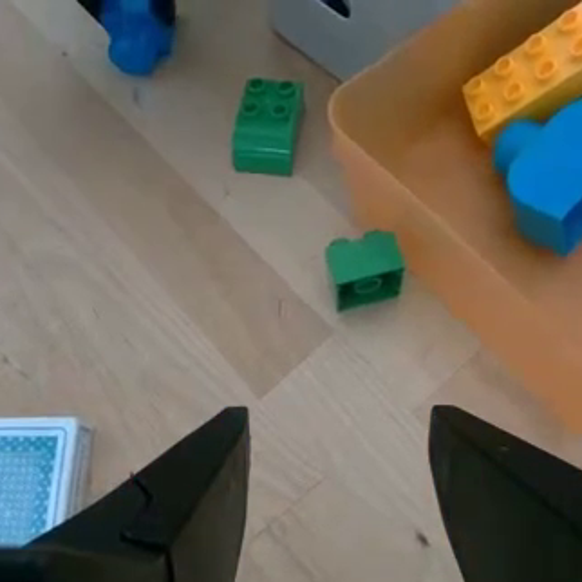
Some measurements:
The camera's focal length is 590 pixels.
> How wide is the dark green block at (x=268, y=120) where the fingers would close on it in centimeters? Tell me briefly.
Close to 3.4 cm.
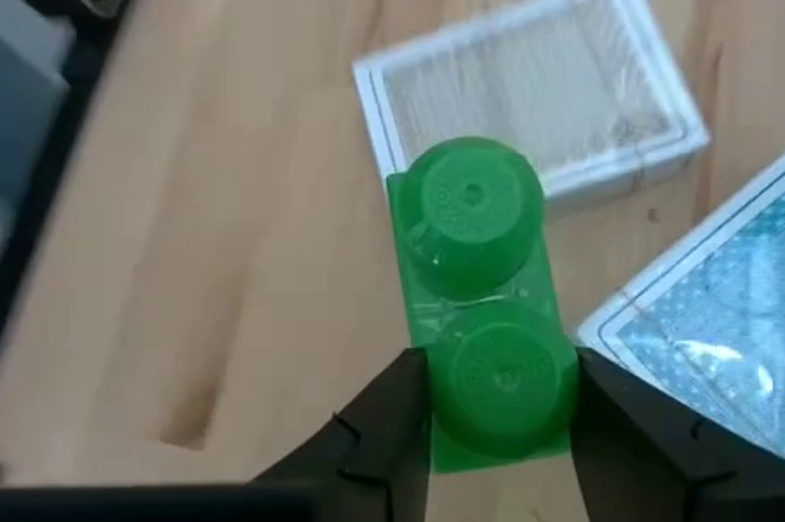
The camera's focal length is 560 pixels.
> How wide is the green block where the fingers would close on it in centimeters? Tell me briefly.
Close to 2.8 cm.
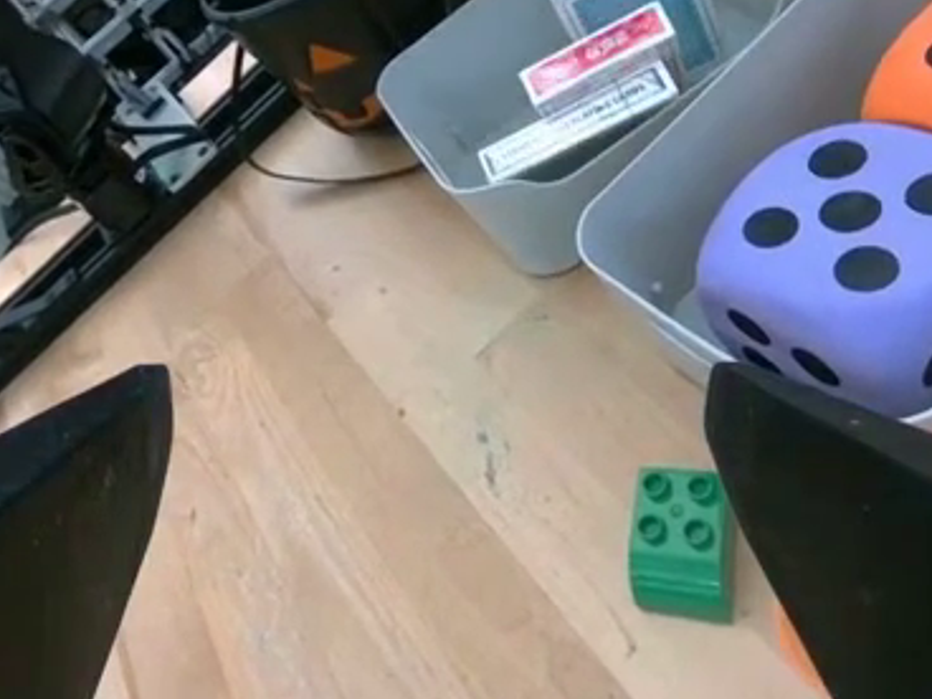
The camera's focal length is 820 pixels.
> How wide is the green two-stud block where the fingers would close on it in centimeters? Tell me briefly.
Close to 3.4 cm.
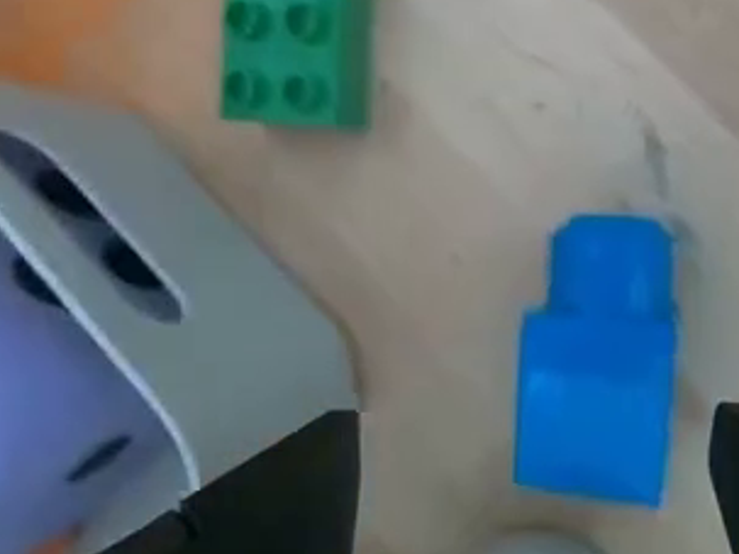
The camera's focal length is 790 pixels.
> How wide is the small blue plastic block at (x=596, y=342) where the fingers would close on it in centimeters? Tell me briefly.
Close to 3.1 cm.
